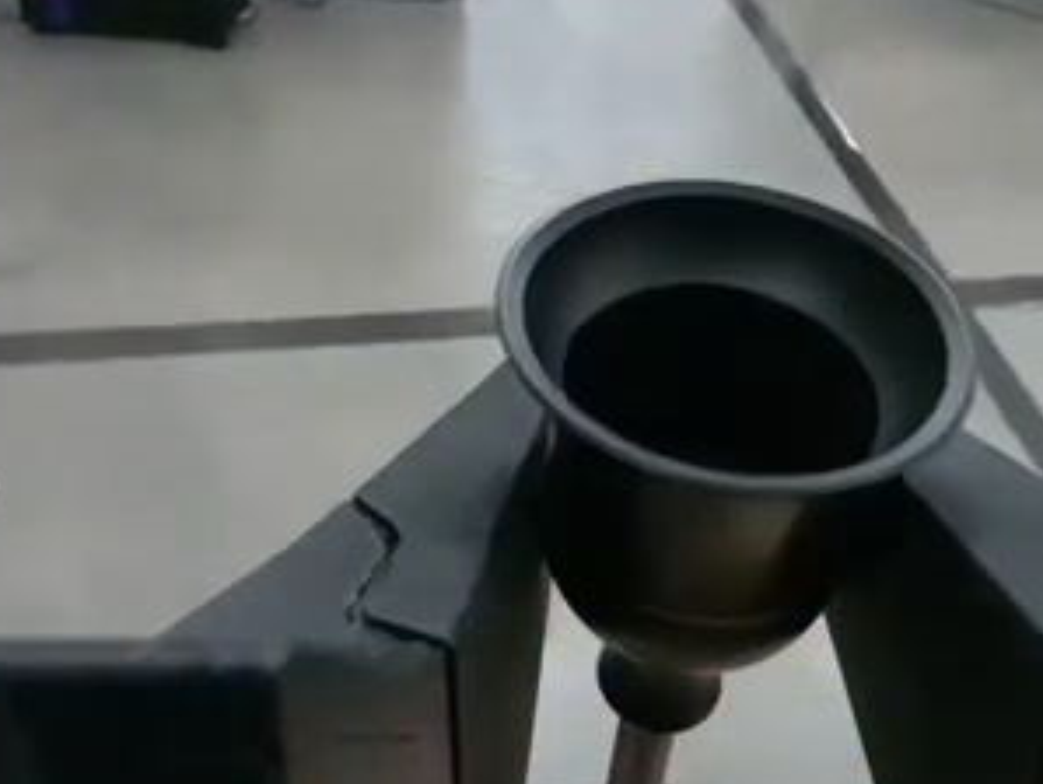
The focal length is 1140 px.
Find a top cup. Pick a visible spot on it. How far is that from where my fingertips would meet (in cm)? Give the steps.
Where the fingertips would meet: at (679, 435), depth: about 11.0 cm
Top cup: at (649, 624), depth: about 8.7 cm
Ahead = object depth - fingertip depth = 8.7 - 11.0 = -2.3 cm
Right of the fingertips: about -0.4 cm
Down from the fingertips: about 1.1 cm
Straight-line distance = sqrt(ahead^2 + right^2 + down^2) = sqrt((-2.3)^2 + (-0.4)^2 + 1.1^2) = 2.6 cm
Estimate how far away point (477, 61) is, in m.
2.639
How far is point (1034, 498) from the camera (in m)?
0.076
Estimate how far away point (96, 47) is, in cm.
250.6
